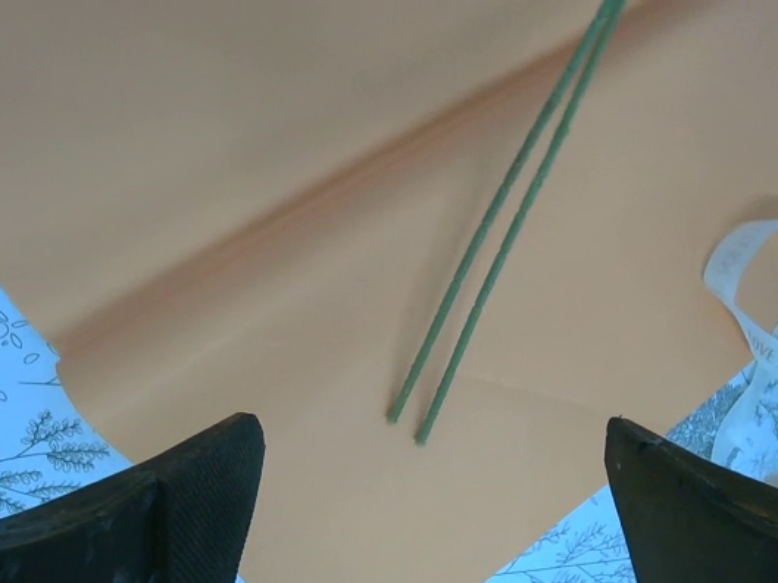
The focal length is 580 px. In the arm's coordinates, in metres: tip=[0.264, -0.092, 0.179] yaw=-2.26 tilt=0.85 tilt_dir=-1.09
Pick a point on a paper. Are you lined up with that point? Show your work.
Paper: pixel (111, 190)
Going straight down, the gripper lands at: (305, 360)
Offset right in the image ≈ -0.087 m
Offset up in the image ≈ 0.082 m
Image right, in the arm's axes = (cos(yaw), sin(yaw)) = (cos(-2.26), sin(-2.26)) = (-0.636, -0.772)
Image up, in the arm's axes = (-sin(yaw), cos(yaw)) = (0.772, -0.636)
Move = offset right * image right + offset up * image up = -0.087 * (-0.636, -0.772) + 0.082 * (0.772, -0.636) = (0.119, 0.015) m
New position = tip + move = (0.264, -0.092) + (0.119, 0.015) = (0.383, -0.077) m
Distance to move = sqrt(0.119^2 + 0.015^2) = 0.120 m
Lined up (within 0.02 m)? 0.120 >= 0.02, so no
